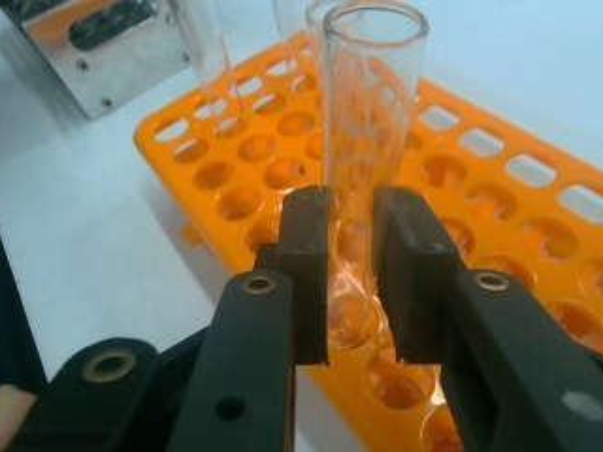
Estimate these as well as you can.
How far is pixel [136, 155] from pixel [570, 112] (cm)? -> Roughly 27 cm in a straight line.
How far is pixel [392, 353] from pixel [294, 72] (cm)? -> Roughly 15 cm in a straight line.
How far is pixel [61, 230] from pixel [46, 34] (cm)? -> Roughly 12 cm in a straight line.
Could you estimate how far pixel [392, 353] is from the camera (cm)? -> About 11 cm from the camera.
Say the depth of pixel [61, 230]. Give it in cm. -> Estimated at 25 cm.
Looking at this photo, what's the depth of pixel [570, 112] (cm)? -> 23 cm or so.
